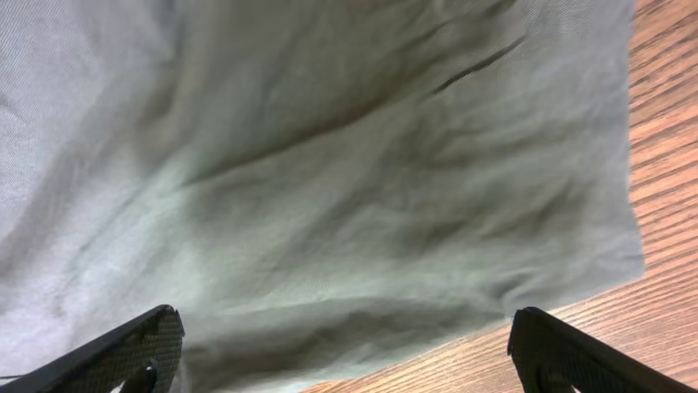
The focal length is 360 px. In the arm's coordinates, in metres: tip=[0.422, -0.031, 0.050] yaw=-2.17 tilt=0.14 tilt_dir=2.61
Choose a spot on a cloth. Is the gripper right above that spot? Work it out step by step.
Cloth: at (323, 170)
Spot straight below the gripper: (345, 206)
Gap right in the image ≈ -0.008 m
Gap up in the image ≈ 0.017 m
Image right, in the arm's axes = (cos(yaw), sin(yaw)) = (cos(-2.17), sin(-2.17)) = (-0.564, -0.826)
Image up, in the arm's axes = (-sin(yaw), cos(yaw)) = (0.826, -0.564)
Move = gap right * image right + gap up * image up = -0.008 * (-0.564, -0.826) + 0.017 * (0.826, -0.564) = (0.019, -0.003) m
Target = tip + move = (0.422, -0.031) + (0.019, -0.003) = (0.441, -0.034) m
Distance to move = sqrt(0.019^2 + (-0.003)^2) = 0.019 m
Lined up (within 0.02 m)? 0.019 < 0.02, so yes
